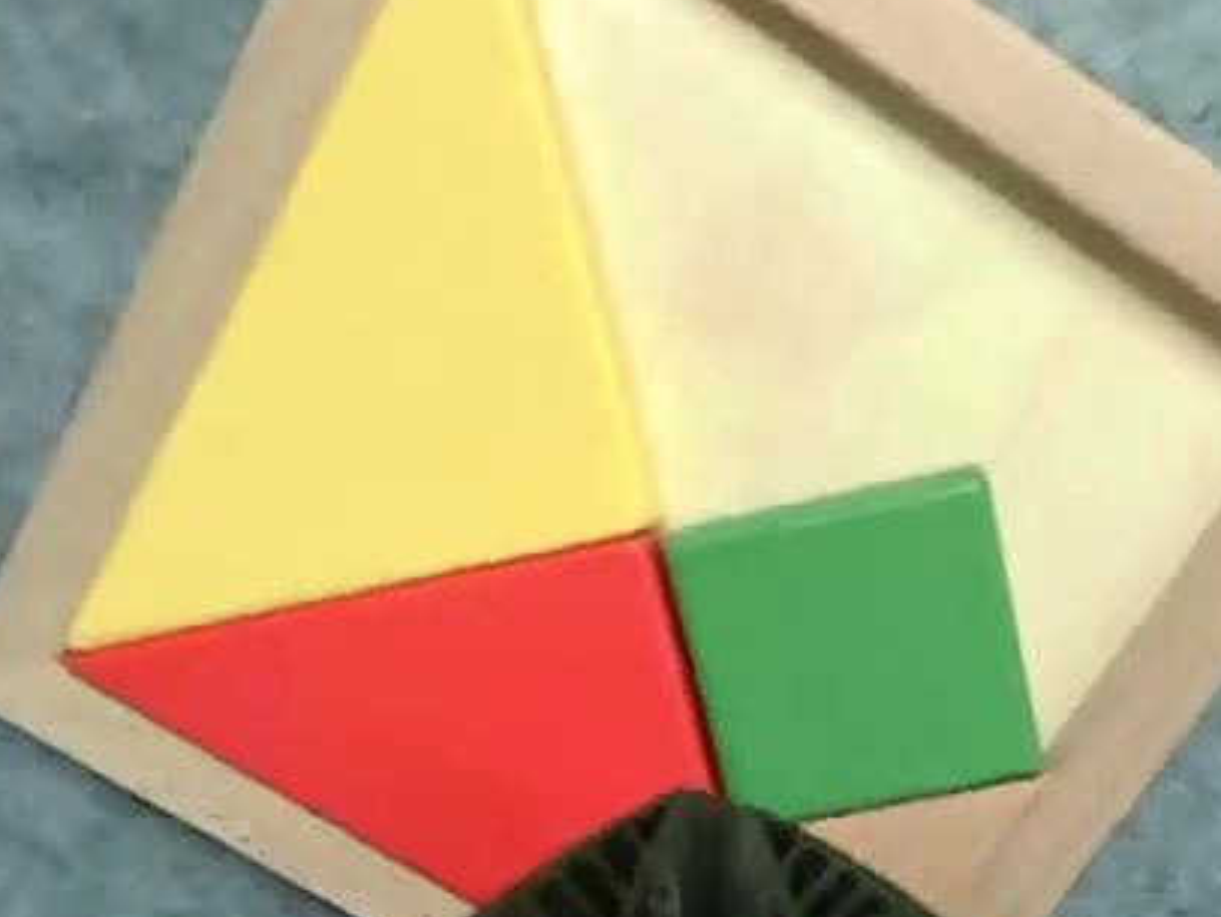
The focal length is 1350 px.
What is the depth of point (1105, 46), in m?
0.14
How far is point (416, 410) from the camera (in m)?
0.14
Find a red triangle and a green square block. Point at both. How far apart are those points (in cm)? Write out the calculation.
Red triangle: pixel (482, 714), depth: about 15.2 cm
Green square block: pixel (849, 620), depth: about 14.7 cm
Gap in the image plane: about 4.2 cm
Depth gap = 15.2 - 14.7 = 0.5 cm
Straight-line distance = sqrt(gap in the image plane^2 + depth gap^2) = sqrt(4.2^2 + 0.5^2) = 4.2 cm
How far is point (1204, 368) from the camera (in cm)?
14.6
